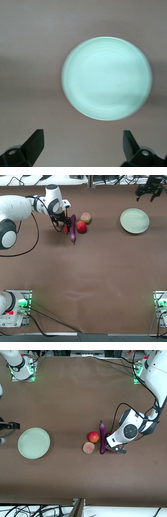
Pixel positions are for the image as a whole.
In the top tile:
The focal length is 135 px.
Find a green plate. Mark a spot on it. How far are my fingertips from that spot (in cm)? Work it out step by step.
Where the fingertips would meet: at (84, 133), depth ≈ 16.4 cm
Green plate: at (106, 78), depth ≈ 36.7 cm
Forward = object depth - fingertip depth = 36.7 - 16.4 = 20.3 cm
Right of the fingertips ≈ 4.7 cm
Down from the fingertips ≈ -7.5 cm
Total distance = √(forward² + right² + down²) = √(20.3² + 4.7² + (-7.5)²) = 22.1 cm
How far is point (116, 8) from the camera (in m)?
0.321
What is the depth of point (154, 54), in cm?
34.1
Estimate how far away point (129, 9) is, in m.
0.319
